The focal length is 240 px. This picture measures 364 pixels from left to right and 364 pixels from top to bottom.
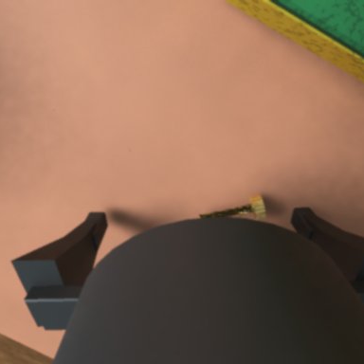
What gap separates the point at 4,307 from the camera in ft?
0.58

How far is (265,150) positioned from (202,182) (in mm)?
35

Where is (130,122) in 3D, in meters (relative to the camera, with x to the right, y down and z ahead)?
(-0.023, -0.027, 0.110)

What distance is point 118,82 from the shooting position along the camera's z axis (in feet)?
0.34

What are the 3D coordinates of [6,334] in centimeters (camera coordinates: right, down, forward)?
(-14.1, 12.3, 19.6)

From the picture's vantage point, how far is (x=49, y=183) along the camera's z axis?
0.13 metres

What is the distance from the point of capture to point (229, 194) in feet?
0.42

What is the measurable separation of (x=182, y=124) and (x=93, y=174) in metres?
0.05

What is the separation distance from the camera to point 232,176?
12.4 cm

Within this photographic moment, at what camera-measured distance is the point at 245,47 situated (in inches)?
3.77

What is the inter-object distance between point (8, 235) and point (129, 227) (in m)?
0.07

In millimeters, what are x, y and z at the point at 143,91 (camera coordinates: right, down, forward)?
(-16, -39, 104)

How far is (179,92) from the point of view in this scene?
104 mm

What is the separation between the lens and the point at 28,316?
183 millimetres

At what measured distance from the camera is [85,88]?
10.3 cm

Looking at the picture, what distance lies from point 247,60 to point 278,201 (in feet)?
0.24
